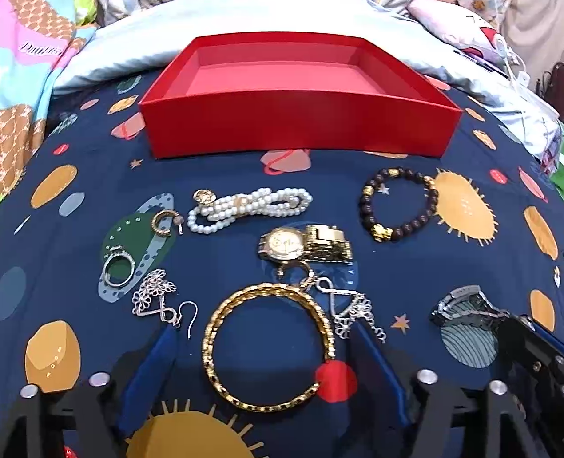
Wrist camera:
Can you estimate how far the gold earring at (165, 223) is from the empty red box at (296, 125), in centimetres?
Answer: 10.8 cm
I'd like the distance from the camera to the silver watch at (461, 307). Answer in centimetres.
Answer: 12.7 cm
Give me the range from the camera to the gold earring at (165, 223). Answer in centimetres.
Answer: 15.3 cm
